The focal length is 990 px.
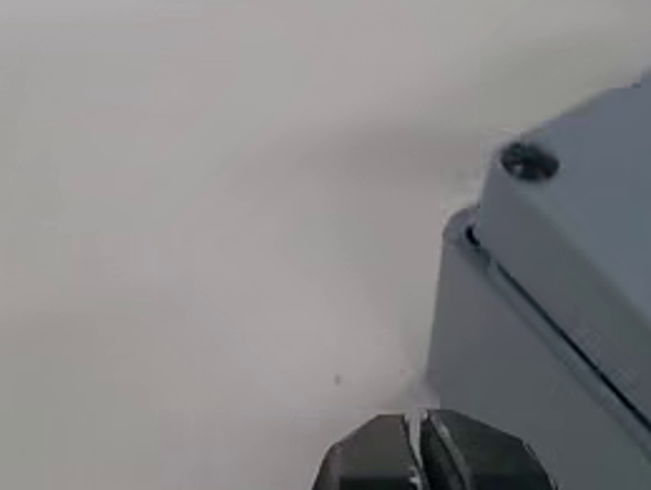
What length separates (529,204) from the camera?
0.13 m

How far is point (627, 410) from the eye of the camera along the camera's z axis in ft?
0.40

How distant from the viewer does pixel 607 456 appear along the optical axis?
12.3cm

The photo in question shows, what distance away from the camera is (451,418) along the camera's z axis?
0.317 feet

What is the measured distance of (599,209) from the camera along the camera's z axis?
0.412 feet

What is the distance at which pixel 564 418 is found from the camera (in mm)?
128

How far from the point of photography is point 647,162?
0.13m

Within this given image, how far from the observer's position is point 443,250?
14.6 centimetres
